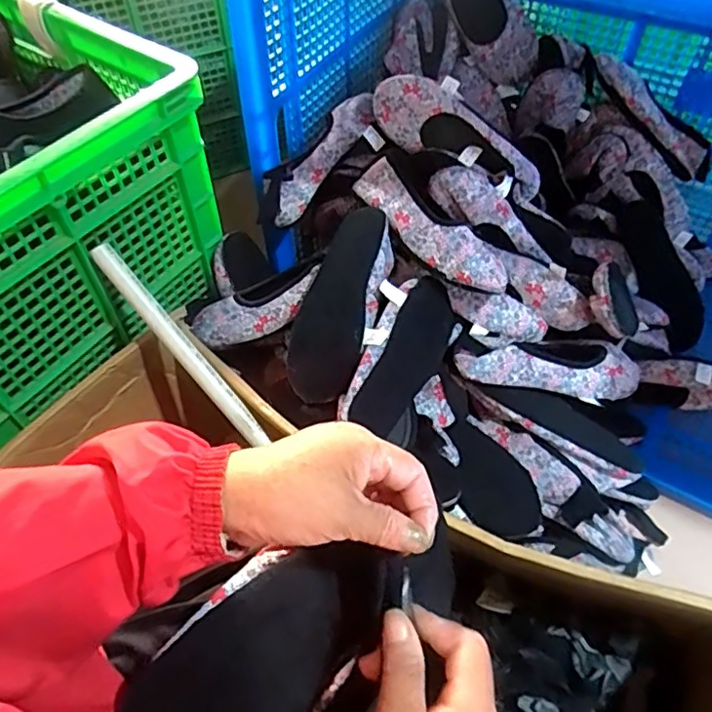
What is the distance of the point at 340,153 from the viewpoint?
2.866 ft

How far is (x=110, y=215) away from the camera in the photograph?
2.145 feet

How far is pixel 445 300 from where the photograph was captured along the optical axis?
78.1 cm

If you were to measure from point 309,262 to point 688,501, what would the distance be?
2.152 feet

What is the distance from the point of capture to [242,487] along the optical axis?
1.038 feet

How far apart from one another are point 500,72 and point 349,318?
1.947 ft

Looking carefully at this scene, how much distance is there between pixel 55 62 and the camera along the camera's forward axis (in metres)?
0.81

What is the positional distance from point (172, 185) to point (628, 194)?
79.3cm

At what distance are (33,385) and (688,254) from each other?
42.47 inches

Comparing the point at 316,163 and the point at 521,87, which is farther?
the point at 521,87

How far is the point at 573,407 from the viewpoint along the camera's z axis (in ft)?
2.58

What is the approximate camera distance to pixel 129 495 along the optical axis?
11.61 inches

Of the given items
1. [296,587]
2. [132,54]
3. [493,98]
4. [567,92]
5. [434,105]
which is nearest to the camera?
[296,587]

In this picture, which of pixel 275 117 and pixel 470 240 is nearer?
pixel 470 240

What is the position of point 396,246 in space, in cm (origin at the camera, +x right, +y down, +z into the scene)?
(5.4, -14.8, 80.7)

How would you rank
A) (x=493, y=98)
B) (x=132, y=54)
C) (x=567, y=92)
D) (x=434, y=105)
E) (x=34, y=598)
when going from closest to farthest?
(x=34, y=598)
(x=132, y=54)
(x=434, y=105)
(x=567, y=92)
(x=493, y=98)

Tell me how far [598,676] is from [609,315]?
1.345ft

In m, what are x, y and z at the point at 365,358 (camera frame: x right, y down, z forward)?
(0.010, 0.003, 0.675)

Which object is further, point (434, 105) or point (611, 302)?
point (434, 105)

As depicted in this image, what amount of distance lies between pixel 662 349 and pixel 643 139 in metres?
0.36

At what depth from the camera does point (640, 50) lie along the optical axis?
98.6 cm

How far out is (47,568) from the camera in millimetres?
311

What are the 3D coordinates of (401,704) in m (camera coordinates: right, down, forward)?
(0.023, 0.176, 0.305)
